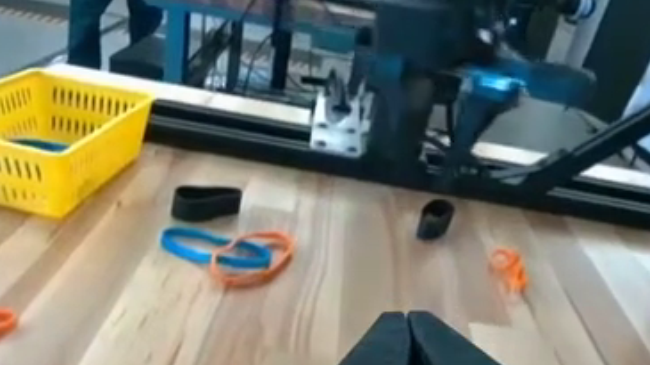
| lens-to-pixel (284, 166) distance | 22 inches |
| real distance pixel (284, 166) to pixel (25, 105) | 9 inches |
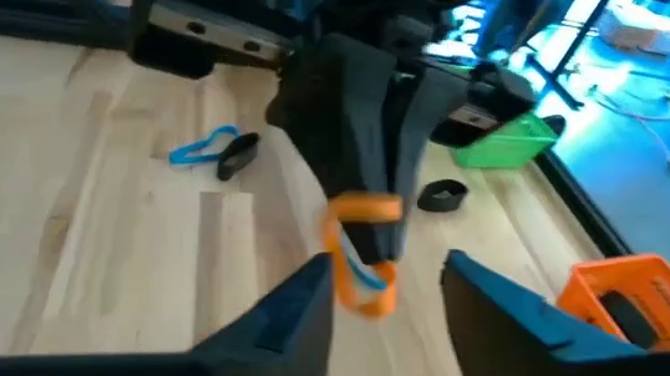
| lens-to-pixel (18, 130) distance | 14 inches |
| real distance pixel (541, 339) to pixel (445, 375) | 10 inches |
